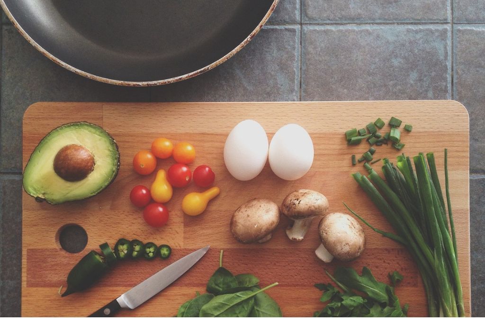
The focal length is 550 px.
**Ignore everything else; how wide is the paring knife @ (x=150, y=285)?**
1.7 cm

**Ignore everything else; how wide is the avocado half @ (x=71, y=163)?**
6.9 cm

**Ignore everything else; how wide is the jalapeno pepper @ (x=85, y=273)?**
2.4 cm

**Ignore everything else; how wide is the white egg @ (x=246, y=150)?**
4.0 cm

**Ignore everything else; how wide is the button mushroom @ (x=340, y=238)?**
4.2 cm

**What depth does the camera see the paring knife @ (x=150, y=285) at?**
53.5 cm

